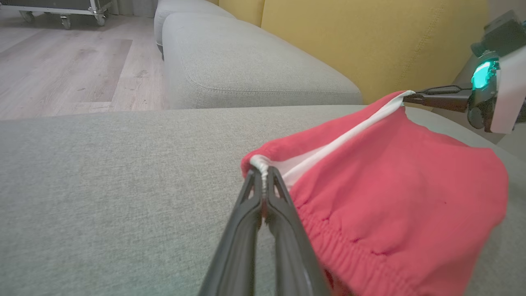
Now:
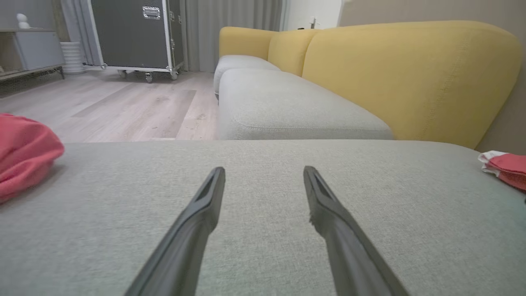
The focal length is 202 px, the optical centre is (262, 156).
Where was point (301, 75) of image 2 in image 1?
[260, 25]
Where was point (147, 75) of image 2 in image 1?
[63, 19]
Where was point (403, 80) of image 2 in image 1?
[375, 37]
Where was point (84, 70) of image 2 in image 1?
out of view
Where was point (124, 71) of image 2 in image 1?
[29, 13]
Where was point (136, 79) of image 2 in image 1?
[48, 24]
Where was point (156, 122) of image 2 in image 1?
[82, 81]
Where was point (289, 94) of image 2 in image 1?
[254, 48]
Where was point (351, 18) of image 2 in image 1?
out of view
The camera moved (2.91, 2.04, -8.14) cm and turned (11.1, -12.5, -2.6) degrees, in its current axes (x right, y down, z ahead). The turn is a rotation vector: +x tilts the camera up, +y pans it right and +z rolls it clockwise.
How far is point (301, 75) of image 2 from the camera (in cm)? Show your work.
Match in image 1: (260, 25)
Lens distortion: small
With the camera's turn undone = (260, 25) rotated by (-11.1, 12.5, 2.6) degrees = (308, 74)
Parallax in x = 308 - 301 = 7 px, too small to triangulate
Estimated depth ~ 158.8 cm
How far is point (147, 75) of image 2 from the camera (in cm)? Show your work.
Match in image 1: (63, 19)
Lens distortion: too large to triangulate
Estimated depth ~ 224.6 cm
